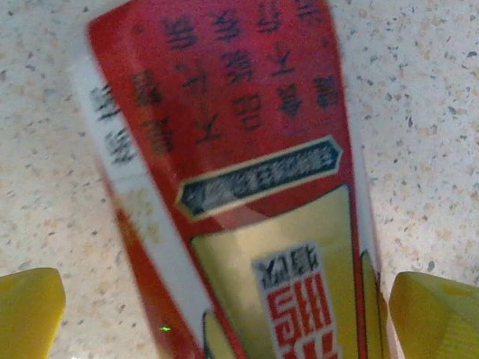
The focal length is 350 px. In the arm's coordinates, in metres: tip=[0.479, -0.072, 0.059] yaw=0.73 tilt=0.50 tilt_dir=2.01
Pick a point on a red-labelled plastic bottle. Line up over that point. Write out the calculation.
Red-labelled plastic bottle: pixel (239, 178)
Going straight down, the gripper lands at: (226, 288)
Error right in the image ≈ 0.000 m
Error up in the image ≈ 0.031 m
Image right, in the arm's axes = (cos(yaw), sin(yaw)) = (cos(0.73), sin(0.73)) = (0.745, 0.667)
Image up, in the arm's axes = (-sin(yaw), cos(yaw)) = (-0.667, 0.745)
Move = error right · image right + error up · image up = 0.000 · (0.745, 0.667) + 0.031 · (-0.667, 0.745) = (-0.021, 0.023) m
Goal = tip + move = (0.479, -0.072) + (-0.021, 0.023) = (0.458, -0.049) m
Distance to move = √((-0.021)² + 0.023²) = 0.031 m
Lined up already (within 0.02 m)? 0.031 ≥ 0.02, so no
